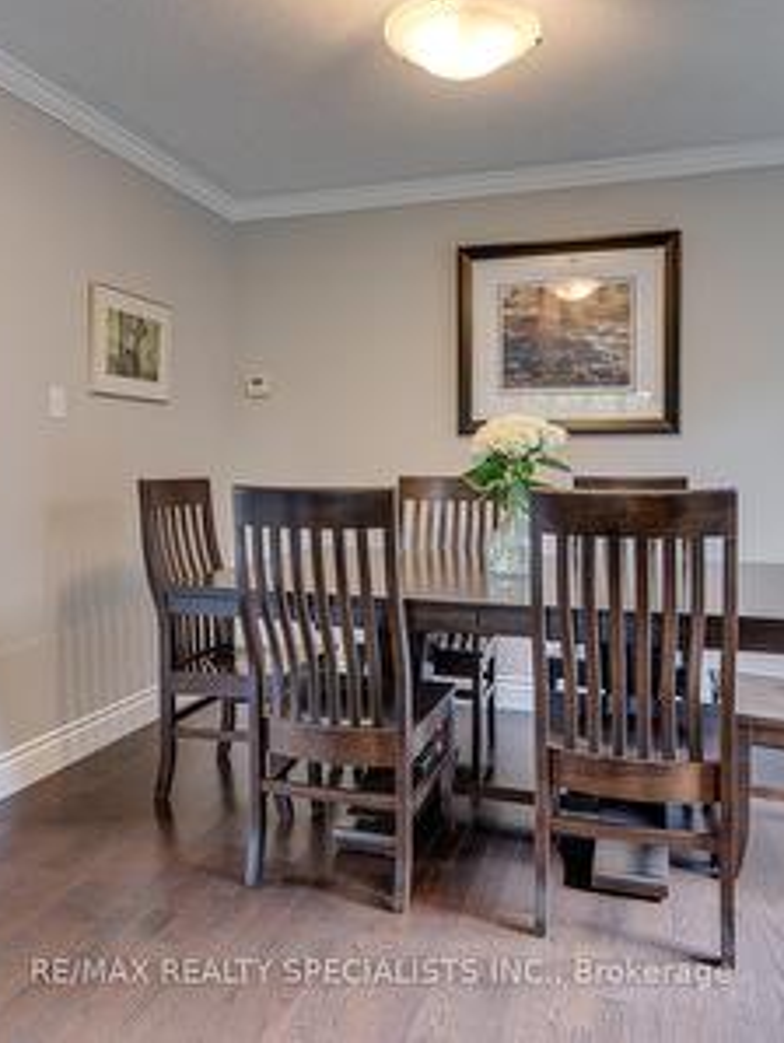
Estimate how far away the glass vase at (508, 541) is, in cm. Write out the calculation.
Opposite edges: (513, 506), (513, 577)
True span: about 21.5 cm
Span in the image = 577 - 506 = 71 px
Focal length: about 840 px
Distance = focal length * true span / span in the image = 840 * 21.5 / 71 = 254.4 cm
